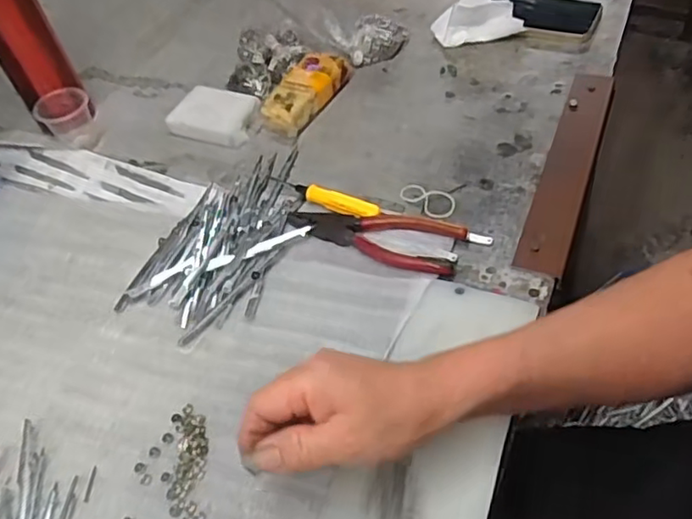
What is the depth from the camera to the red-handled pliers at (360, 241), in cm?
51.9
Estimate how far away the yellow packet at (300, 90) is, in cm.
65.8
